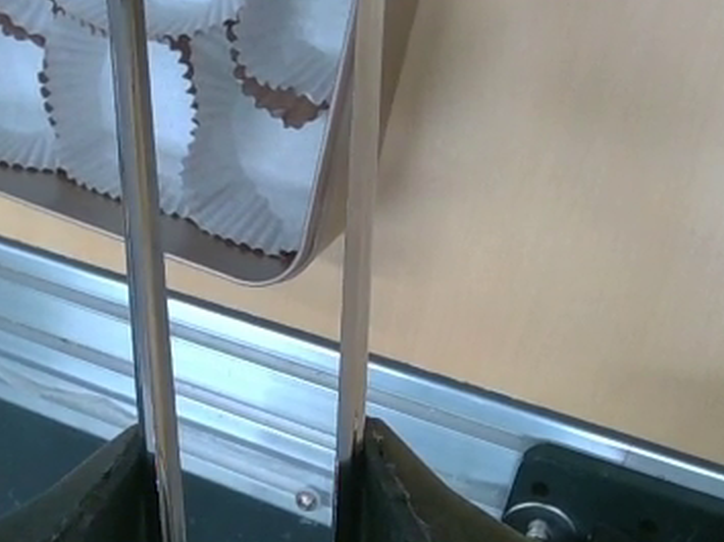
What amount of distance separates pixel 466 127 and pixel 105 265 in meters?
0.170

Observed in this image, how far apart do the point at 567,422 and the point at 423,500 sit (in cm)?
21.7

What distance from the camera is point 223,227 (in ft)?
0.943

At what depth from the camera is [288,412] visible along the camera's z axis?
1.127 feet

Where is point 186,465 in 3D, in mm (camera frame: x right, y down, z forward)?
(-84, 93, 373)

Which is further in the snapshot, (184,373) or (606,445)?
(184,373)

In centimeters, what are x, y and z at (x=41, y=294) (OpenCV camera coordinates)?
(-15.0, 1.1, 36.6)

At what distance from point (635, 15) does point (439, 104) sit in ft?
0.209

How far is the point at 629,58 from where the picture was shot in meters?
0.254

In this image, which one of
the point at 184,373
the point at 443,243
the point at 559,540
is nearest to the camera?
the point at 443,243

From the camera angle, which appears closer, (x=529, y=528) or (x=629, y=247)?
(x=629, y=247)

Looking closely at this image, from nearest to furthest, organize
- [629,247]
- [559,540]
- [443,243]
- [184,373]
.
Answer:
1. [629,247]
2. [443,243]
3. [559,540]
4. [184,373]

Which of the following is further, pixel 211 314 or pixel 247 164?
pixel 211 314

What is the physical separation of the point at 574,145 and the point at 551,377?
85 mm

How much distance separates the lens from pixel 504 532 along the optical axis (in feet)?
0.300

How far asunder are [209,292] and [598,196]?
15.8cm

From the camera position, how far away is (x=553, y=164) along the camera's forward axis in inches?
10.71

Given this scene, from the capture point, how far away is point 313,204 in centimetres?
23.8

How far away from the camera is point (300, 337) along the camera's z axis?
12.94 inches

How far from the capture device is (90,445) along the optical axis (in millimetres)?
389

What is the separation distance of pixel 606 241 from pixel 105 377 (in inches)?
9.13

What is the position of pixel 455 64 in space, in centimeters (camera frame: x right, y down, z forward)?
(3.0, -6.6, 27.0)

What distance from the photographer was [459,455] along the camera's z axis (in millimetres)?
324
